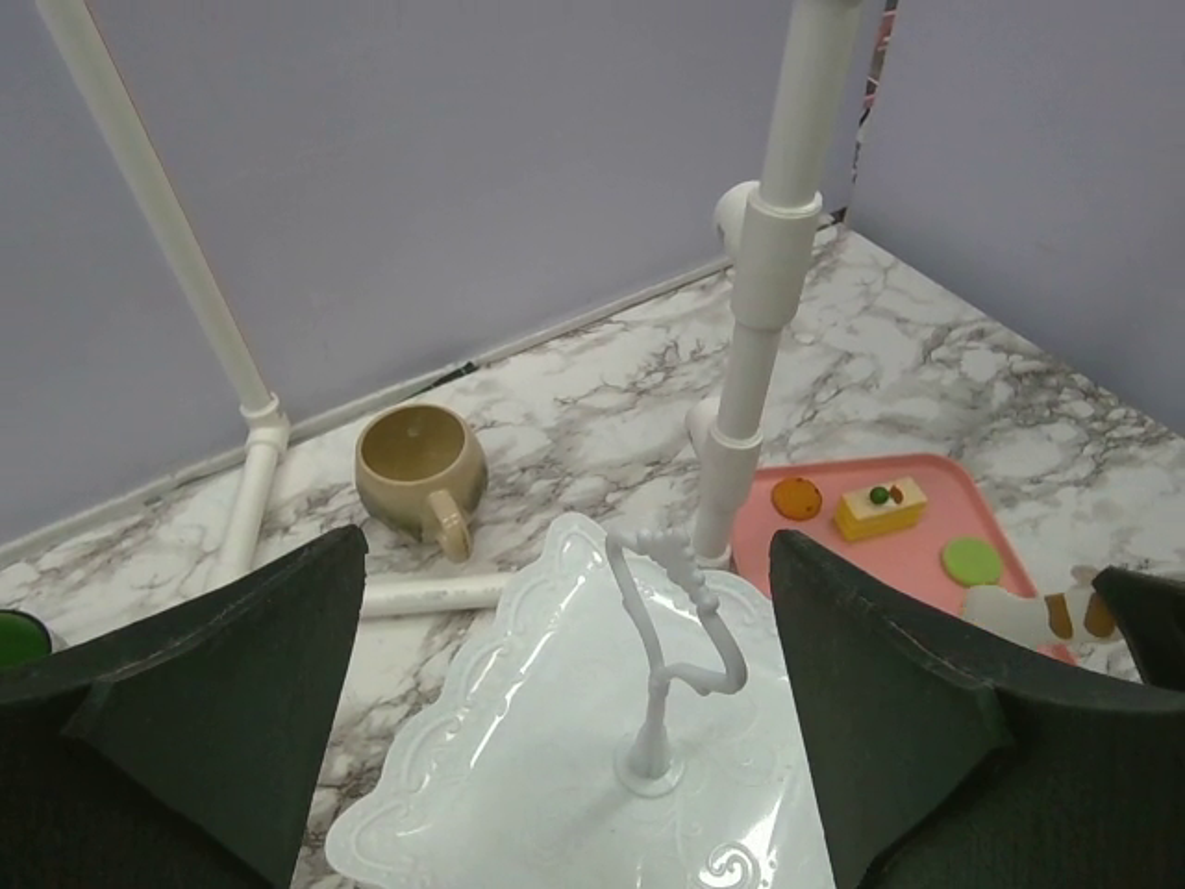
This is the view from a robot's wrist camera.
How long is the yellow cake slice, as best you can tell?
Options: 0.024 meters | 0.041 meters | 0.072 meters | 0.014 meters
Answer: 0.072 meters
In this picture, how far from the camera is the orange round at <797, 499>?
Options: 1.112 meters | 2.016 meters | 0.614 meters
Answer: 0.614 meters
